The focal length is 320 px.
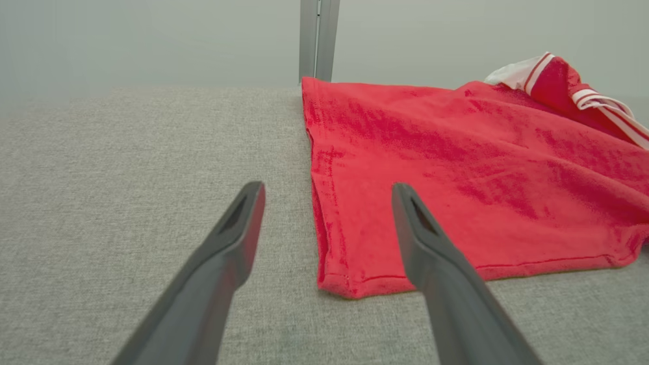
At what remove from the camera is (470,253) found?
0.195m

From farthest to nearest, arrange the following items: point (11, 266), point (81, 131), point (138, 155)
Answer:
1. point (81, 131)
2. point (138, 155)
3. point (11, 266)

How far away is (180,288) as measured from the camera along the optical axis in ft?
0.220

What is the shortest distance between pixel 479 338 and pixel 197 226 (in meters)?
0.172

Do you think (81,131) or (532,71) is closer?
(81,131)

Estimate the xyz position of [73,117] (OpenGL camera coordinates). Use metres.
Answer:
(-0.236, 0.061, -0.288)

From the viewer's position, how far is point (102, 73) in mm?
620

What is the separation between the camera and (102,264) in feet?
0.563

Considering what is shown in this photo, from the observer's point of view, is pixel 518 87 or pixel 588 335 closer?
pixel 588 335

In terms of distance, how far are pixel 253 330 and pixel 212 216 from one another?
0.079 m

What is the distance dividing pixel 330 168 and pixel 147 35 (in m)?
0.561

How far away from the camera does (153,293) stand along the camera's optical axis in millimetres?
163

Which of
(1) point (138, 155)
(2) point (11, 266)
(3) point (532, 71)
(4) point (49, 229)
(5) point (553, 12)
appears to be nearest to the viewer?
(2) point (11, 266)

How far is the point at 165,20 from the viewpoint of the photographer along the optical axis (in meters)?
0.577

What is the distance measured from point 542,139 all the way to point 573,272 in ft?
0.427

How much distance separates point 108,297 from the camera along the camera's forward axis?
0.159 meters

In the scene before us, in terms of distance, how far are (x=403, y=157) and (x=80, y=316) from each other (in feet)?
0.752

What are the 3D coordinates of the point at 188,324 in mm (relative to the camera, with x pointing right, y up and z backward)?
(-27, -28, -62)

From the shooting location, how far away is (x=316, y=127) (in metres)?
0.277

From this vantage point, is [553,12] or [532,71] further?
[553,12]

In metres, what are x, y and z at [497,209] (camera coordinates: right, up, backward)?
(0.122, -0.019, -0.226)

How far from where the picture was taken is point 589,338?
0.545 ft
